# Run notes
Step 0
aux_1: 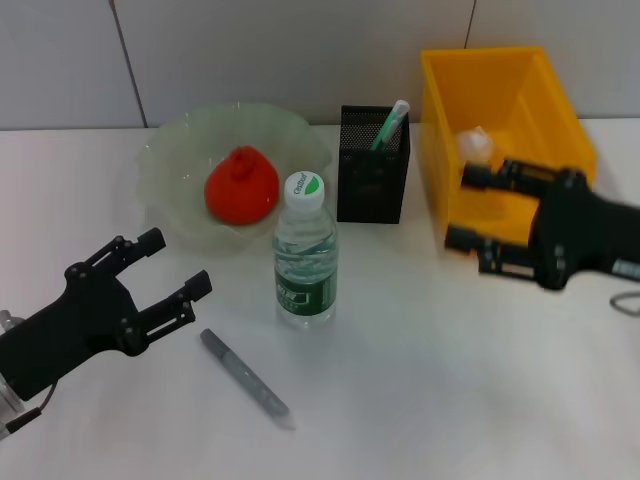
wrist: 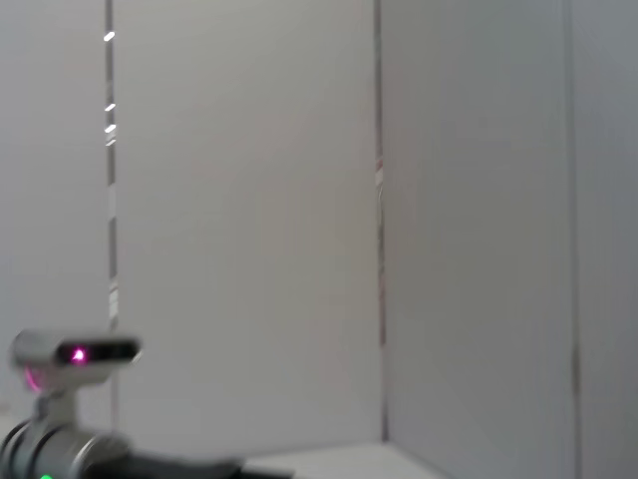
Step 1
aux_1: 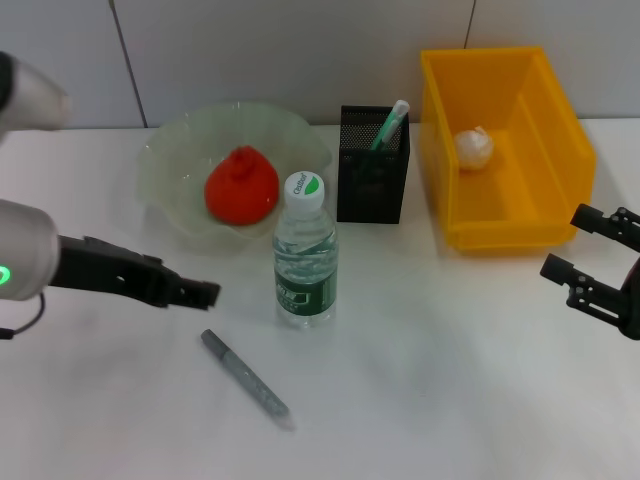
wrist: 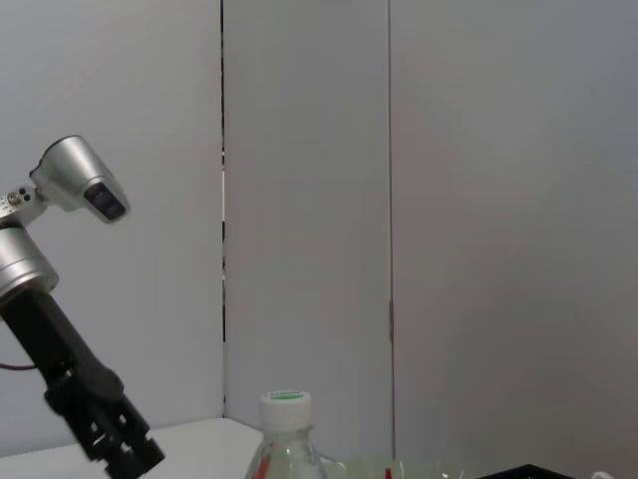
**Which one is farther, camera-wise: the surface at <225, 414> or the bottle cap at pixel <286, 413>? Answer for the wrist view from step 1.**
The surface at <225, 414>.

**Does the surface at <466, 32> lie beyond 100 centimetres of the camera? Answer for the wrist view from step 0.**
no

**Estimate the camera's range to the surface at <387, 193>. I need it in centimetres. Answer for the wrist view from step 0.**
Roughly 96.1 centimetres.

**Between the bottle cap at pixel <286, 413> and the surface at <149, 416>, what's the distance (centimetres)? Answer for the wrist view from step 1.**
Close to 67.2 centimetres.

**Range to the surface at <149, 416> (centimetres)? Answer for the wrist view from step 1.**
That's 94.9 centimetres.

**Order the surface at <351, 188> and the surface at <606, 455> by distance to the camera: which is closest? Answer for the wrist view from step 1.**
That's the surface at <606, 455>.

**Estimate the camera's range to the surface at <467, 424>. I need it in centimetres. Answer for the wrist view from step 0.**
78.1 centimetres.

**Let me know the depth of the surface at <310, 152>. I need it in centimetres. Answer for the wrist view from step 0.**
Roughly 93.1 centimetres.

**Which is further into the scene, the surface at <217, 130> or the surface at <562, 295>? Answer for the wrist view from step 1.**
The more distant is the surface at <217, 130>.

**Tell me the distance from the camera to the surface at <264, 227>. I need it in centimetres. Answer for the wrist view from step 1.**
Depth: 93.0 centimetres.

